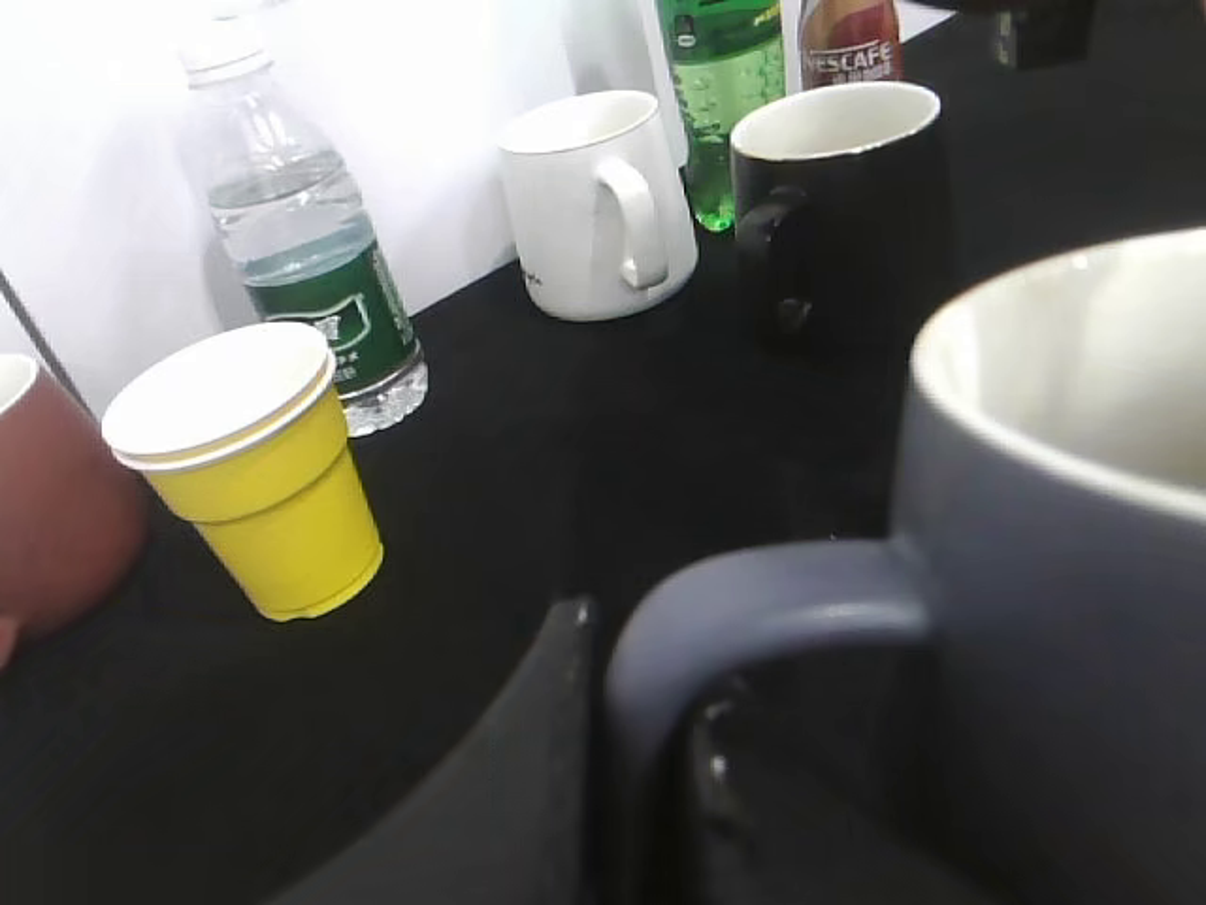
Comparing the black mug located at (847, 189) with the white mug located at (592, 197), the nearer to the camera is the black mug.
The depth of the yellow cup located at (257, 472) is 27.7 centimeters.
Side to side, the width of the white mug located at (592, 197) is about 8.6 centimeters.
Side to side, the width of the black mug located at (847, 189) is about 8.1 centimeters.
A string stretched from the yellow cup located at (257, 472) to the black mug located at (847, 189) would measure 22.3 centimeters.
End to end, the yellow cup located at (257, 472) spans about 9.9 centimeters.
